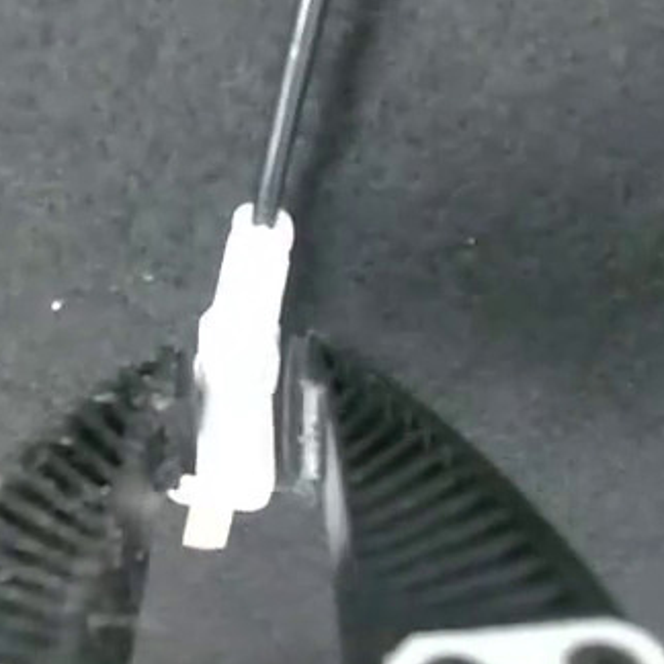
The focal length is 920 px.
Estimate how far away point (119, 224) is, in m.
0.123
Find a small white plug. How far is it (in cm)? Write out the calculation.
Position in the image: (236, 363)
Endpoints: (196, 372), (275, 385)
Apparent span = sqrt((275 - 196)^2 + (385 - 372)^2) = 80 px
Physical span ≈ 1.1 cm
Distance = focal length * physical span / apparent span = 920 * 1.1 / 80 = 12.7 cm
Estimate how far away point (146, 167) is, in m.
0.119
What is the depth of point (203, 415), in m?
0.125
